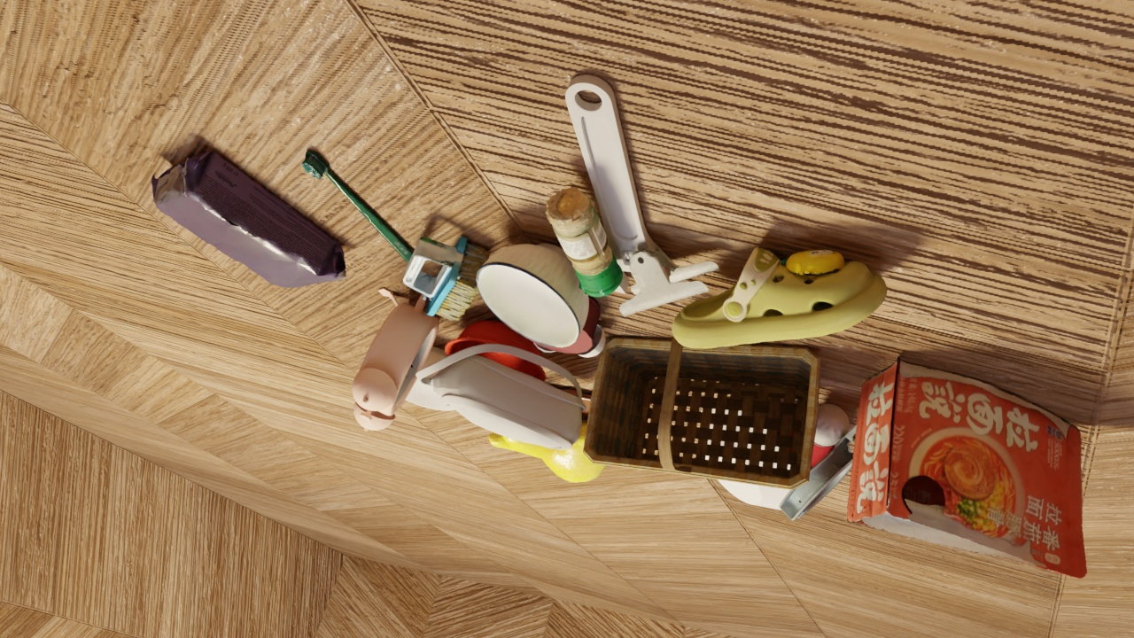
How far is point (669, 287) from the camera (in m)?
0.721
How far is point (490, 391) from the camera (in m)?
0.977
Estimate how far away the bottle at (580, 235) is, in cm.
71.7
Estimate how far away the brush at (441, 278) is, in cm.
88.1
